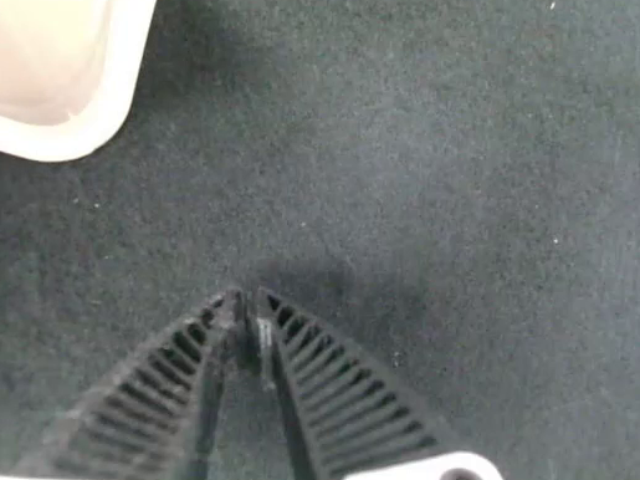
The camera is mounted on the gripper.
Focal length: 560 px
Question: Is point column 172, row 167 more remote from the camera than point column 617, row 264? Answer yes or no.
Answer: no

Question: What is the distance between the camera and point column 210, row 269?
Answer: 13.7 centimeters

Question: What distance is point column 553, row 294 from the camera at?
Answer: 15.9 centimeters

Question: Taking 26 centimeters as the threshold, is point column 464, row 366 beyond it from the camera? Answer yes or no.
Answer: no

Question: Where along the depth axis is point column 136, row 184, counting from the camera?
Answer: 13.4 centimeters

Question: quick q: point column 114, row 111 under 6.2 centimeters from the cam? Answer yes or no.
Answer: no

